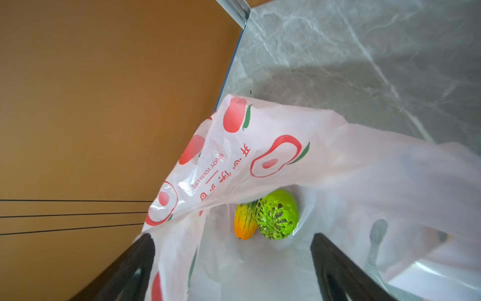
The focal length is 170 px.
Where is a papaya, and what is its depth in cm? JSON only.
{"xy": [244, 220], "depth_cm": 30.1}
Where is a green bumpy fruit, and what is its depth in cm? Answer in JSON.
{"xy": [276, 210], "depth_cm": 24.1}
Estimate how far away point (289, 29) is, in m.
0.381
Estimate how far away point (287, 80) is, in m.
0.356
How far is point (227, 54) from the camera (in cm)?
56.1
